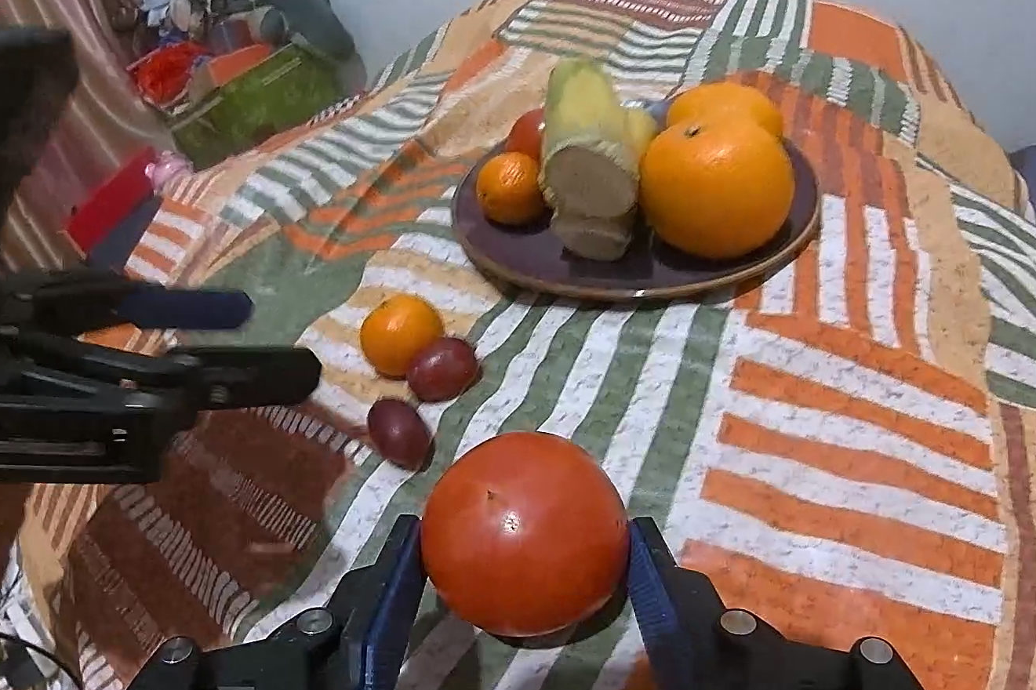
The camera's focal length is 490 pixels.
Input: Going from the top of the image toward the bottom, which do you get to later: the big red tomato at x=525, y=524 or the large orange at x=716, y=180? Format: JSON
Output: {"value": "the big red tomato"}
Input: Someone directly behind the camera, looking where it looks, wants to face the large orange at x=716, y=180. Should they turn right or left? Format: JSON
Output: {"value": "right"}
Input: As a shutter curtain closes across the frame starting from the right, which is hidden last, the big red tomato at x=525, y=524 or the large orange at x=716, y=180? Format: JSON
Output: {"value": "the big red tomato"}
